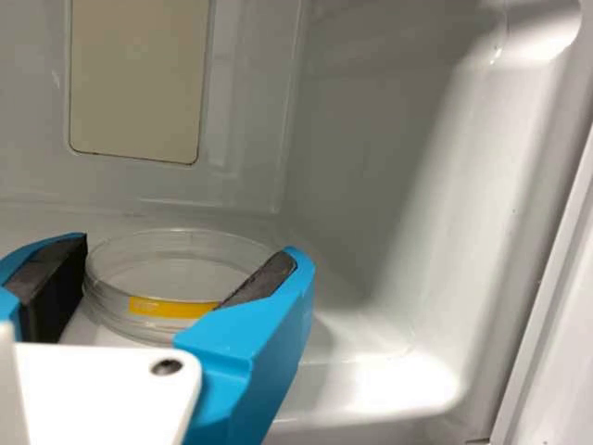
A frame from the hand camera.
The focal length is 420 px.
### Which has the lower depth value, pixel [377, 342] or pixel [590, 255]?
Closer: pixel [590, 255]

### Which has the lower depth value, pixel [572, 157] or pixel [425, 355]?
Closer: pixel [572, 157]

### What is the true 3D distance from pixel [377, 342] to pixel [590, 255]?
Approximately 8.2 centimeters.

